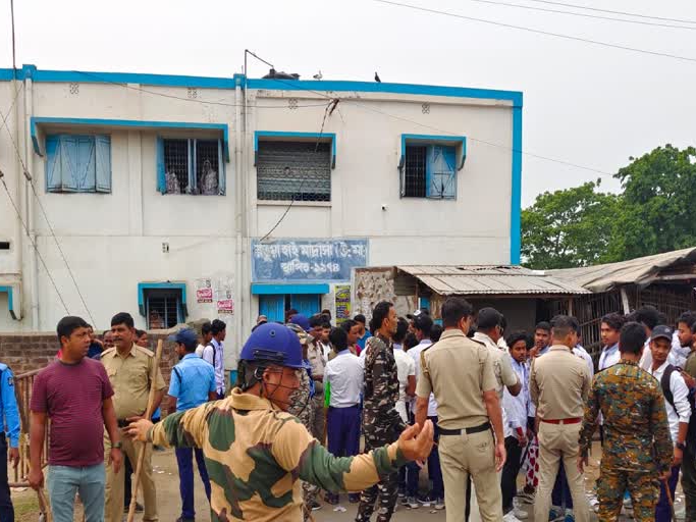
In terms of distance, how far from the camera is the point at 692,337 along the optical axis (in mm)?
4591

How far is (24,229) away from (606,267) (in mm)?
12468

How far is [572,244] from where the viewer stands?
2730 centimetres

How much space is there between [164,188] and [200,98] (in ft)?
7.26

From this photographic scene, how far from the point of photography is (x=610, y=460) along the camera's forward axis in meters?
3.87

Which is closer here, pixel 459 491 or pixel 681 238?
pixel 459 491

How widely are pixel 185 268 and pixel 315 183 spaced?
11.9ft

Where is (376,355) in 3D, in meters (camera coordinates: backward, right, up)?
(-4.78, 0.26, -0.86)

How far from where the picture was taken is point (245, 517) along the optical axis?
2.14 m

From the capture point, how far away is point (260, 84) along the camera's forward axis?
40.3ft

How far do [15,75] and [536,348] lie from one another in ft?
39.2

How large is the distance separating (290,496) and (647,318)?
15.3 ft

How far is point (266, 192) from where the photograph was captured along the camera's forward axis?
492 inches

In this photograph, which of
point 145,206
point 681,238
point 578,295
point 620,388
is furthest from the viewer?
point 681,238

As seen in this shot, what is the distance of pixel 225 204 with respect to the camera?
40.2 ft

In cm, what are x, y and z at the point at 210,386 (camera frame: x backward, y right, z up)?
(-520, -136, -124)

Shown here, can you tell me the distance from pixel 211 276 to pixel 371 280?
12.1ft

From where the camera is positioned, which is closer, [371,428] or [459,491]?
[459,491]

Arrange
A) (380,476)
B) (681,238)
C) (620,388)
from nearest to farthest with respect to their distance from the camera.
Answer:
(380,476) < (620,388) < (681,238)

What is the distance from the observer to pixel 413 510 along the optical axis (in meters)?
5.44

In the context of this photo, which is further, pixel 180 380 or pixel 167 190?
pixel 167 190

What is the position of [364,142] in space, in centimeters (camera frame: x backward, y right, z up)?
(-1260, 39, 284)

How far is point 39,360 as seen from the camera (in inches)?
323
